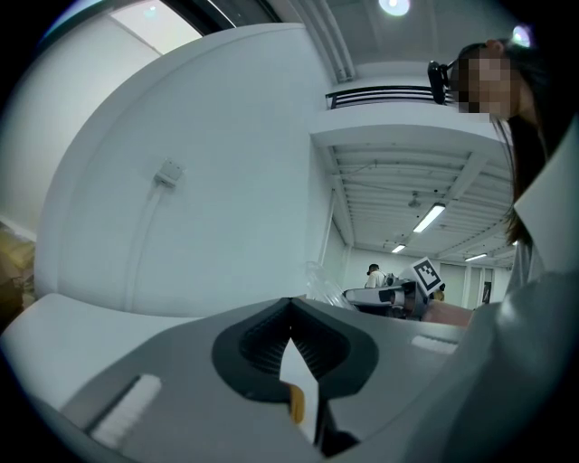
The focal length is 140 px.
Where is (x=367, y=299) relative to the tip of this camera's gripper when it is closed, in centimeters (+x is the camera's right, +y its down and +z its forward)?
(12.3, 6.3, 8.7)

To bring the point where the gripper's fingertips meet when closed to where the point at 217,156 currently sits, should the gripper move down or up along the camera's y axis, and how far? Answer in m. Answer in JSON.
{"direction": "up", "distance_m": 0.392}

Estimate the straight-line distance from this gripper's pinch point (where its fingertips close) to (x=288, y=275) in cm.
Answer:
117.2

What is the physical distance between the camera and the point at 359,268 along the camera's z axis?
16.399 feet

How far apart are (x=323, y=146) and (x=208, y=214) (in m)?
1.460

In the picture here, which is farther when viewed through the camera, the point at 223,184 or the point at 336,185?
the point at 336,185

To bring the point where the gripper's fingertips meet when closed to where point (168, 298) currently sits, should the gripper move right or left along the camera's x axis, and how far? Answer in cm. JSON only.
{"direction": "left", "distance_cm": 48.8}

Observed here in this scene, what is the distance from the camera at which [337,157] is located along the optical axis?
6.014 ft

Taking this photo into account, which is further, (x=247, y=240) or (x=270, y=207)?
(x=270, y=207)

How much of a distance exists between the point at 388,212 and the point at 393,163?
58.71 inches

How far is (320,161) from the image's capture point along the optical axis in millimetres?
1678

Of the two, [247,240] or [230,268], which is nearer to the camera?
[230,268]

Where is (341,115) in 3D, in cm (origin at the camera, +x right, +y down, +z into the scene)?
(57.4, -127.4, 118.7)

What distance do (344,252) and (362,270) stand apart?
1040 millimetres

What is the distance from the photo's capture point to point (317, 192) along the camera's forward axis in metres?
1.657

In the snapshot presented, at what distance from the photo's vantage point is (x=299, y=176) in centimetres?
122.8

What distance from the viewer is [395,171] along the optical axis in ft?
5.406

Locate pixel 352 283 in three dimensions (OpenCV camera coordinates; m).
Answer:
(2.487, 2.108, 4.925)

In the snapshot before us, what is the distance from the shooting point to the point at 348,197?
107.15 inches

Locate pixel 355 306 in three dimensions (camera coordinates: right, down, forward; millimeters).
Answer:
(117, 133, 208)

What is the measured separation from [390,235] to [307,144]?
3964 millimetres

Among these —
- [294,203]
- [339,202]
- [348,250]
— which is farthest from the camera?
[348,250]

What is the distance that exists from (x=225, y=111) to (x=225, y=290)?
923mm

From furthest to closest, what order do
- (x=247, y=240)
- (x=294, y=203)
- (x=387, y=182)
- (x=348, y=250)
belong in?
(x=348, y=250) → (x=387, y=182) → (x=294, y=203) → (x=247, y=240)

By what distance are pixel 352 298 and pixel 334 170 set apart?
6.466 feet

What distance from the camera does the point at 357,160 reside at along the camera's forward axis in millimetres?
1756

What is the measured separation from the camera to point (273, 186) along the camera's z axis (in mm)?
918
